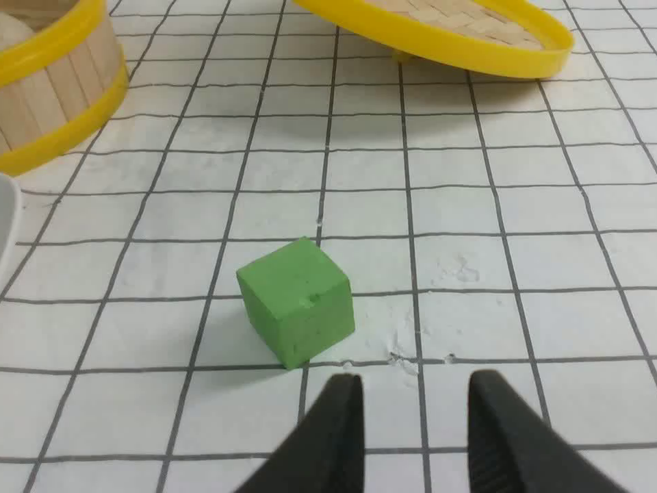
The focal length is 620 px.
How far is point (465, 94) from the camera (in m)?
0.43
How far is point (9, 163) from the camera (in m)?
0.36
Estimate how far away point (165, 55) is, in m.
0.48
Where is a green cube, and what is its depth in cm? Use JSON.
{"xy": [295, 285], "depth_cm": 25.1}
